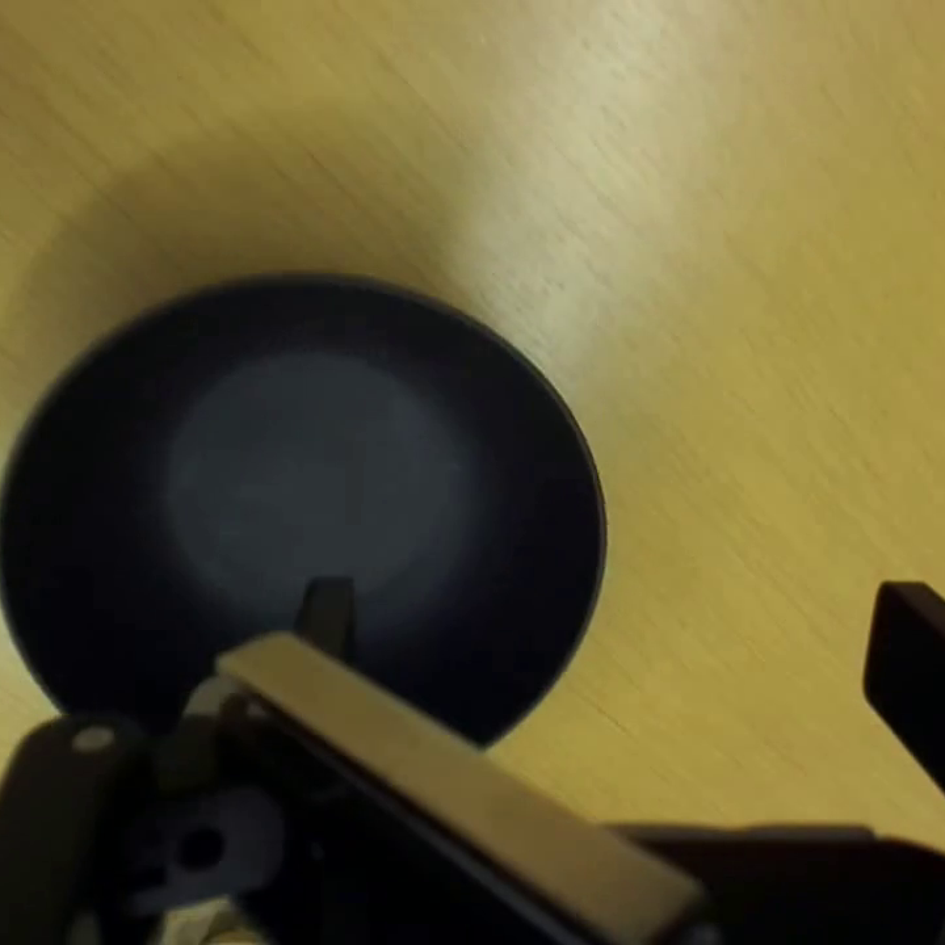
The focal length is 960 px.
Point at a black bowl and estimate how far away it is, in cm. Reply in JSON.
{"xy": [303, 431], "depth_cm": 31.9}
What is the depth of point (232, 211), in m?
0.292
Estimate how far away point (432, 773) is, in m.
0.092
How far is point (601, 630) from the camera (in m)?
0.372
